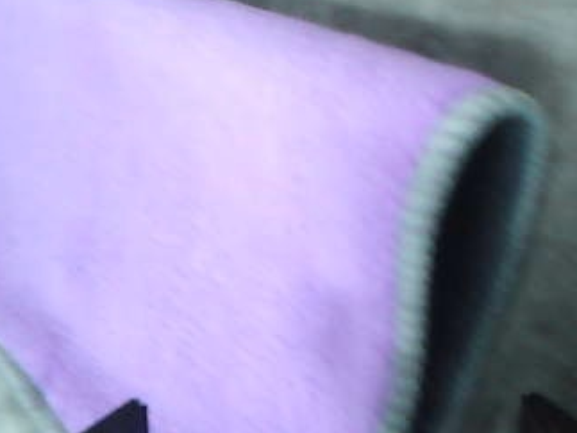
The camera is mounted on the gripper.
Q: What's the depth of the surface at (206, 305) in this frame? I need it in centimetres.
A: 17.3
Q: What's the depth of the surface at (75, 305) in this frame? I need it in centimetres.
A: 21.4
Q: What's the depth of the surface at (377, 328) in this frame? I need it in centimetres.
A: 12.7
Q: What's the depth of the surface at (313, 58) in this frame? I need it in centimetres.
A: 14.0
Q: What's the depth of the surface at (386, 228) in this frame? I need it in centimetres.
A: 12.3
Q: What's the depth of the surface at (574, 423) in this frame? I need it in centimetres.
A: 11.2
